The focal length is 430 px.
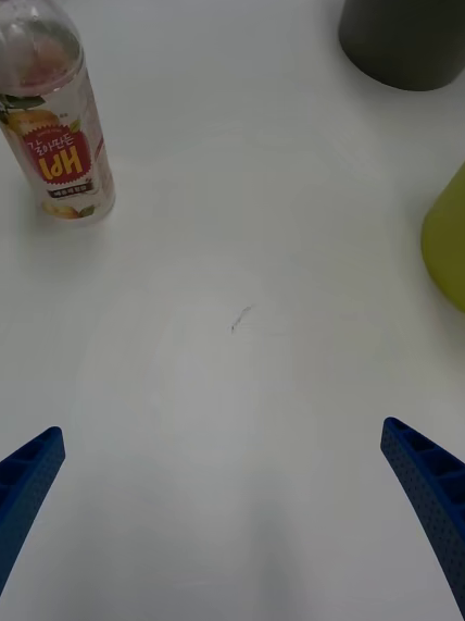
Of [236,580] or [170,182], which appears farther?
[170,182]

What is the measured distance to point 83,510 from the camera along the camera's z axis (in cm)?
28.5

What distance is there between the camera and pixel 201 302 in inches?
13.91

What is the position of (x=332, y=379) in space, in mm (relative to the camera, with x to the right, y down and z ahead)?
(82, 56, 349)

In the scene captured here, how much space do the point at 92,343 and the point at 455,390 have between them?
0.992ft

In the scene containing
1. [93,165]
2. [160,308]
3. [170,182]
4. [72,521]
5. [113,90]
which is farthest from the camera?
[113,90]

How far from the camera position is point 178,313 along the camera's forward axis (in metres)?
0.347

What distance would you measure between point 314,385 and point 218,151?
0.783ft

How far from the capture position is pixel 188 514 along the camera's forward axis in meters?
0.294

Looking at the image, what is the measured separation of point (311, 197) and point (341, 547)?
0.298 meters

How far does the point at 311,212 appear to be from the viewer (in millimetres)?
405

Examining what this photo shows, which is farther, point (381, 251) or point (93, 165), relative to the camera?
point (381, 251)

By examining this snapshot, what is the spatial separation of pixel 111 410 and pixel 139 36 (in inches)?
15.64

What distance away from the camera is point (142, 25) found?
46.3 cm

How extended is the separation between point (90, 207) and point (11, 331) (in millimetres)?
117

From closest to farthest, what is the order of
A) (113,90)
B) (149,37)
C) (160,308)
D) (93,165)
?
(93,165), (160,308), (113,90), (149,37)

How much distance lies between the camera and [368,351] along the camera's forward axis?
0.363 meters

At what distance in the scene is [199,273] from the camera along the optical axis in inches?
14.30

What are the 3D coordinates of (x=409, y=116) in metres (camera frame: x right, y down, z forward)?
(0.193, -0.211, 0.469)

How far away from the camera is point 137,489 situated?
294 millimetres

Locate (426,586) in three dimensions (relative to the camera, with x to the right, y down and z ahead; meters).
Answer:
(0.139, 0.198, 0.305)

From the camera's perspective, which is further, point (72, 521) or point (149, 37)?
point (149, 37)

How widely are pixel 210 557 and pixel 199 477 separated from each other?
52 mm
